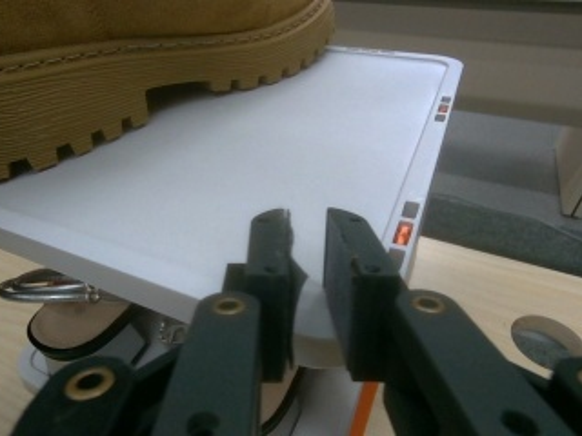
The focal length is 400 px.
Looking at this photo, what's the depth of the spot at pixel [317, 57]?
A) 17.5 cm B) 50.4 cm C) 29.7 cm
C) 29.7 cm
Straight-line distance, the spot at pixel [431, 280] to the spot at pixel [453, 326]?
A) 29.8 cm B) 56.5 cm C) 15.7 cm
A) 29.8 cm
the depth at the spot at pixel [368, 80]?
A) 25.1 cm B) 44.6 cm
A) 25.1 cm
Do you think the spot at pixel [131, 144] or the spot at pixel [431, 280] is closer to the camera?
A) the spot at pixel [131, 144] B) the spot at pixel [431, 280]
A) the spot at pixel [131, 144]
Going by depth from the camera, is the spot at pixel [453, 326] the nearer one relative to the spot at pixel [119, 195]?
A) Yes B) No
A) Yes
I want to know how far the spot at pixel [575, 44] is from the camera.
A) 121.6 cm B) 17.0 cm C) 63.1 cm D) 32.8 cm
A) 121.6 cm
How far is it from the spot at pixel [317, 57] over to the spot at pixel [119, 195]?
A) 20.4 cm B) 178.9 cm C) 42.1 cm D) 86.8 cm
A) 20.4 cm
how far is it the spot at pixel [368, 80] to the spot at pixel [131, 144]
A) 10.5 cm B) 15.0 cm
B) 15.0 cm
